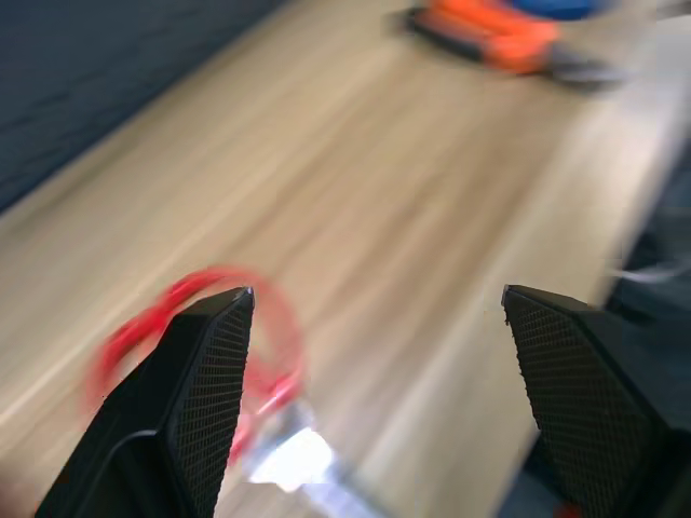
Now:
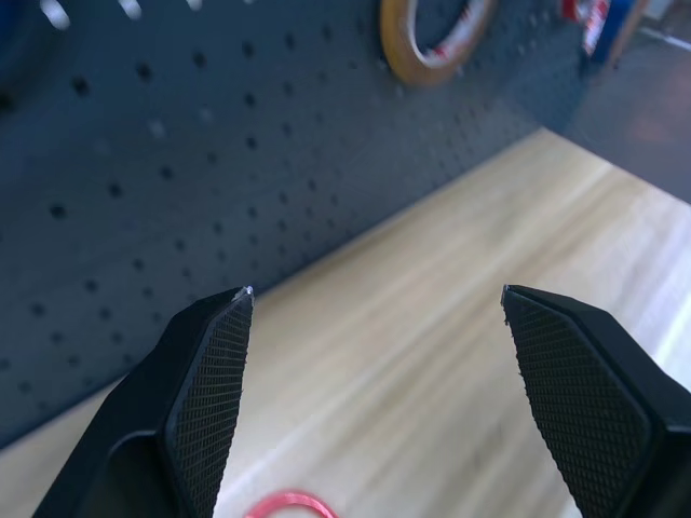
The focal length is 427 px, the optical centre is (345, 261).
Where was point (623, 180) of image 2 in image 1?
out of view
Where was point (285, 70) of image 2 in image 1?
out of view
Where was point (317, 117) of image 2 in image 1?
out of view
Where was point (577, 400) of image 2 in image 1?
on the gripper
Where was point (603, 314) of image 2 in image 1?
on the gripper
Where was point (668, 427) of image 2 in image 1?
on the gripper
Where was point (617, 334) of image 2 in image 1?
on the gripper
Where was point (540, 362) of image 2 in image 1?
on the gripper
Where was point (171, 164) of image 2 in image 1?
out of view
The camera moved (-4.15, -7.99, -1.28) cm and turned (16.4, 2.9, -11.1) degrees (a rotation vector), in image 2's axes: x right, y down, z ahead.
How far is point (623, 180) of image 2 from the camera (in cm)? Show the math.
Same point in image 1: out of view, so can't triangulate
Depth ≈ 49.8 cm
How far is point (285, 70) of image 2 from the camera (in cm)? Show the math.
Same point in image 1: out of view, so can't triangulate
Depth ≈ 21.7 cm
